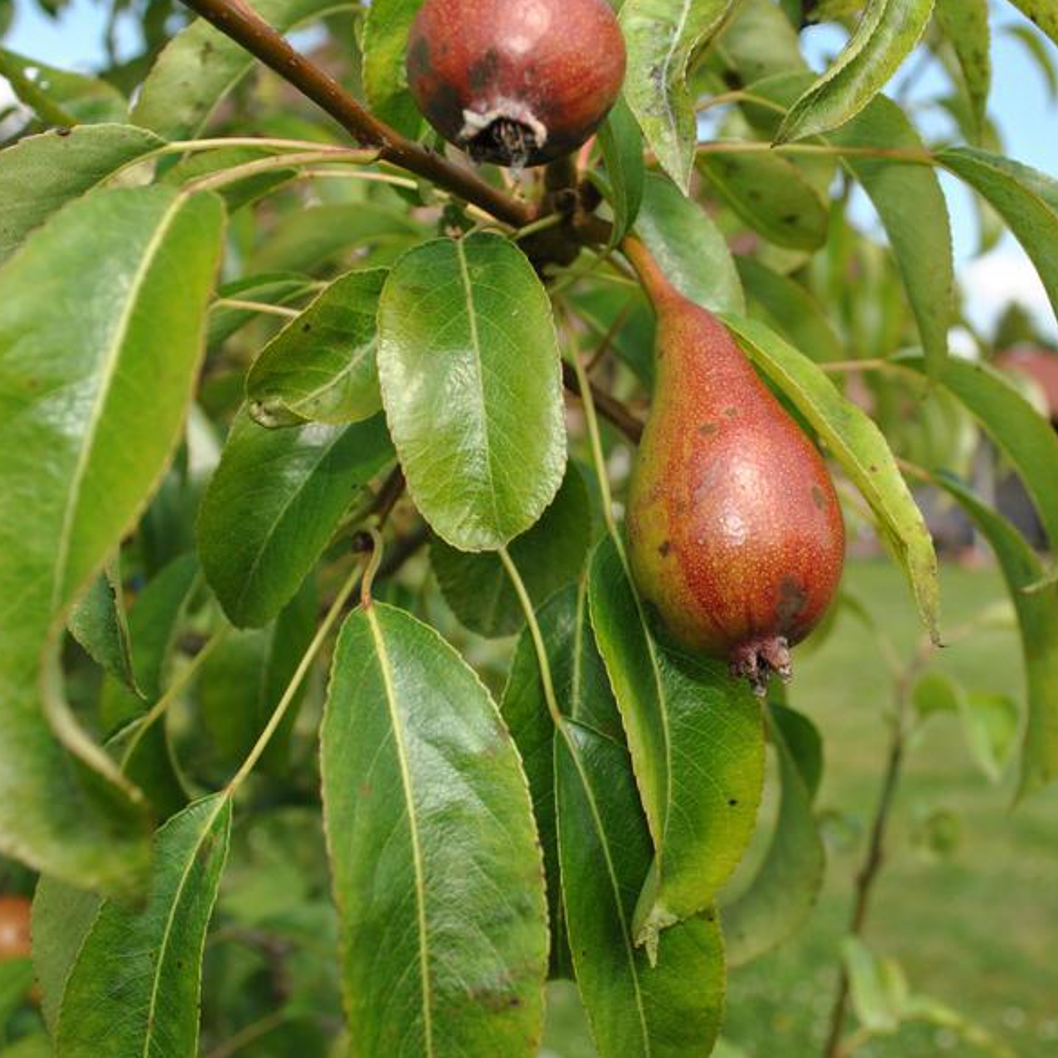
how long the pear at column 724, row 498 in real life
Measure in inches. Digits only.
3.1
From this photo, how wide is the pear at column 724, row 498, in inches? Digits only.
1.4
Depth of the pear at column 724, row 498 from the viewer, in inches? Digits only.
12.2
